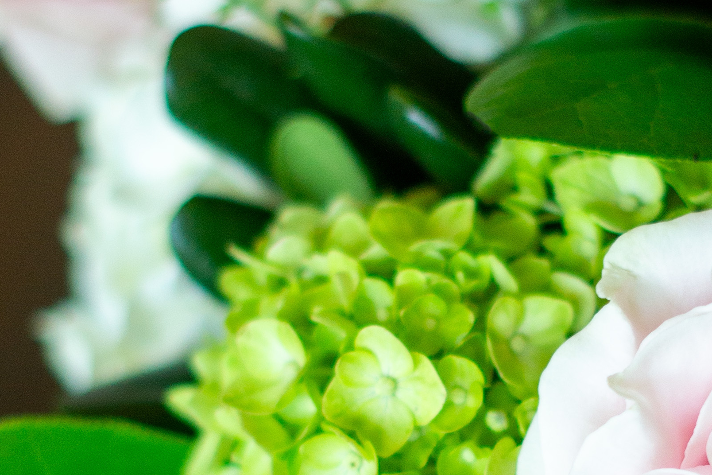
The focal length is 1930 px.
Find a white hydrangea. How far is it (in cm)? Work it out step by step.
Location: (134, 237)
Edge pixels: (107, 381), (159, 67)
Size in the image = √((159 - 107)² + (381 - 67)²) = 318 px
True size ≈ 5.9 cm
Distance = focal length · true size / size in the image = 1930 · 5.9 / 318 = 35.8 cm
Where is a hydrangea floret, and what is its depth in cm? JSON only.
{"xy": [393, 471], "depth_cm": 26.5}
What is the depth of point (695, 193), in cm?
26.7
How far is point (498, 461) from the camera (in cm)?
25.7
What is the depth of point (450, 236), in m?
0.273
